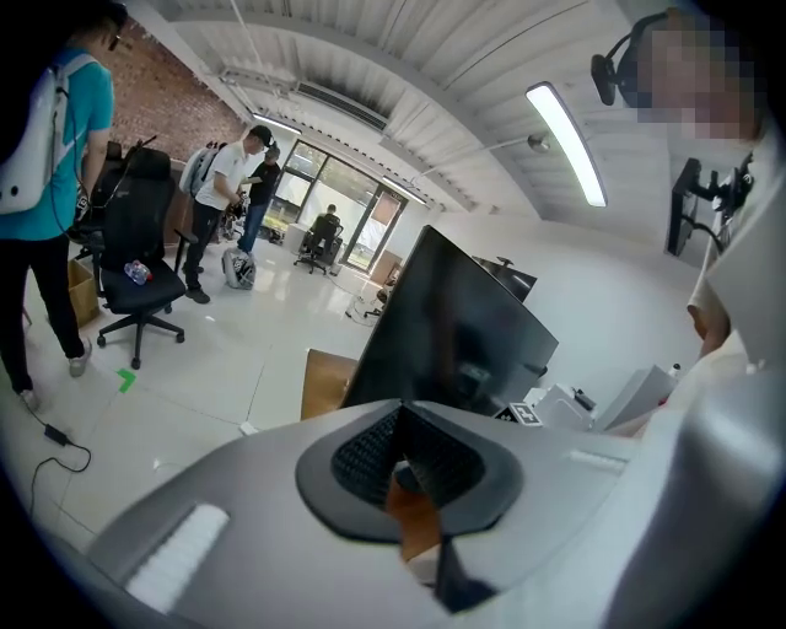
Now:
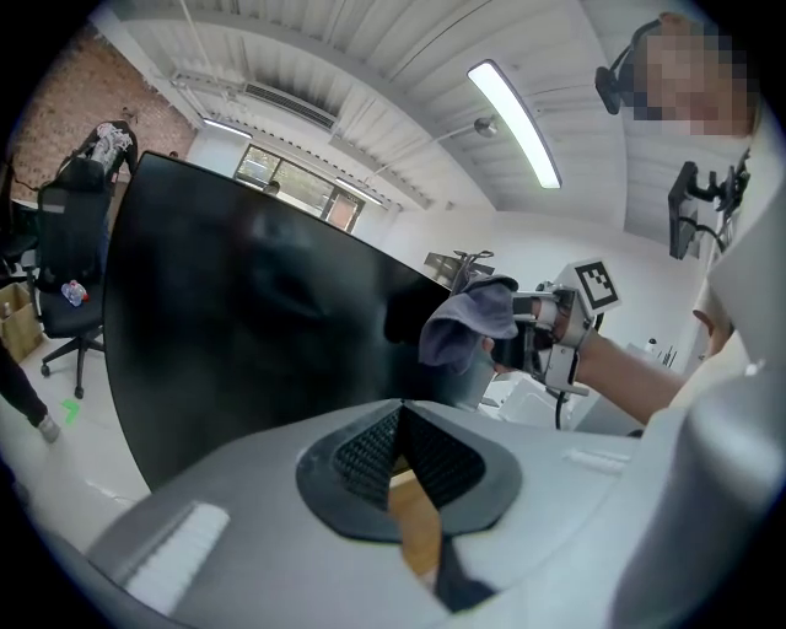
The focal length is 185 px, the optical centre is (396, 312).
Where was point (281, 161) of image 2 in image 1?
[328, 157]
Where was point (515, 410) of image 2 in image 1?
[545, 415]
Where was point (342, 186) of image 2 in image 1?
[387, 184]
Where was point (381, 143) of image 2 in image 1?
[430, 145]
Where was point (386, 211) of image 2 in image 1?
[428, 211]
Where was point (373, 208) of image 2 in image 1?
[417, 206]
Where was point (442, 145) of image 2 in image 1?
[492, 153]
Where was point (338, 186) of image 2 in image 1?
[383, 183]
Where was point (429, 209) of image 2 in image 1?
[472, 211]
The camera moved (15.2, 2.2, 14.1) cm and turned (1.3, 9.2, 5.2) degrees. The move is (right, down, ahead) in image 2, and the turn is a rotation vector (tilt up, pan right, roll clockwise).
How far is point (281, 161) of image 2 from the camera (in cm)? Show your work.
Match in image 1: (328, 157)
Lens distortion: too large to triangulate
Depth ≈ 348.2 cm
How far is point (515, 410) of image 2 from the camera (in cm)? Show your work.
Match in image 1: (545, 415)
Lens distortion: too large to triangulate
Depth ≈ 79.1 cm
